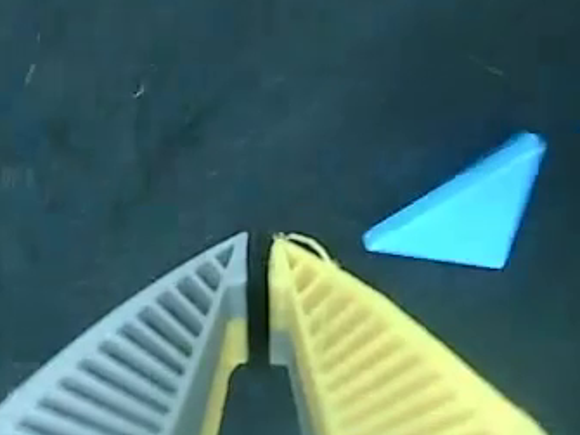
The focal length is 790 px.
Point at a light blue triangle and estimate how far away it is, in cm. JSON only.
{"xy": [464, 224], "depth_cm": 18.5}
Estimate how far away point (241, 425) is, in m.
0.211
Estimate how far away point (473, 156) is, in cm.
18.5
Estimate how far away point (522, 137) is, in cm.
18.4
